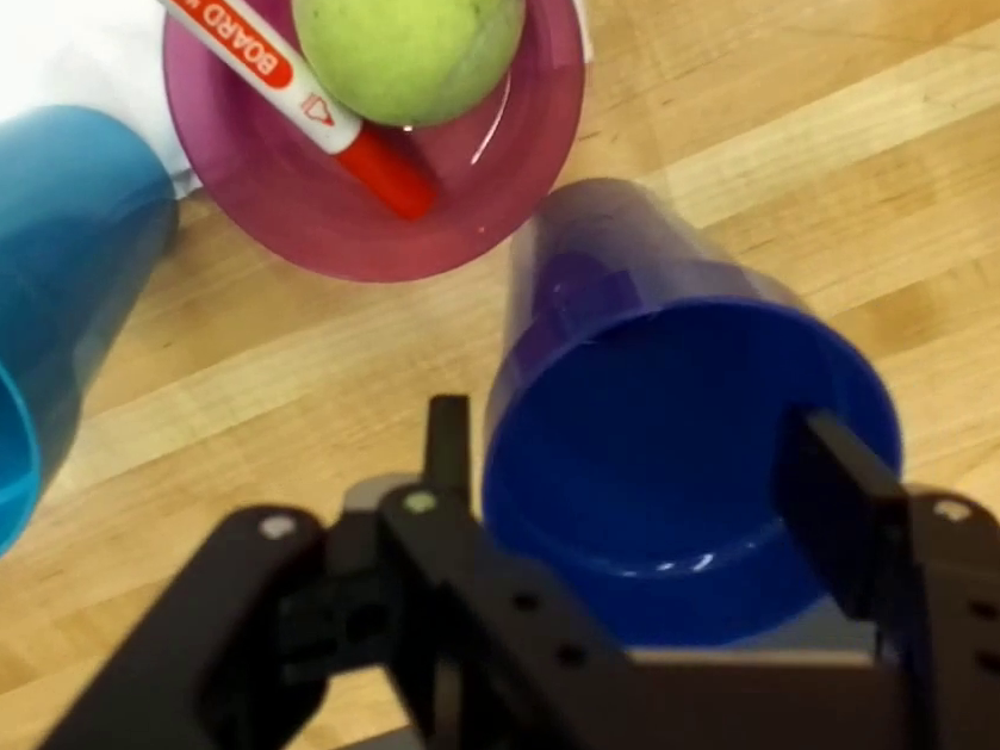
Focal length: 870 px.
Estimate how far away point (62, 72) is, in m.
0.29
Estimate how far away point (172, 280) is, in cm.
32.2
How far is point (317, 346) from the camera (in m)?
0.33
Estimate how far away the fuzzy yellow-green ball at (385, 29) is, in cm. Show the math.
Actual size ≈ 6.0 cm
Edges: (296, 29), (521, 29)
Size in the image = 521 - 296 = 225 px
Distance from the camera = focal length * actual size / size in the image = 870 * 6.0 / 225 = 23.2 cm
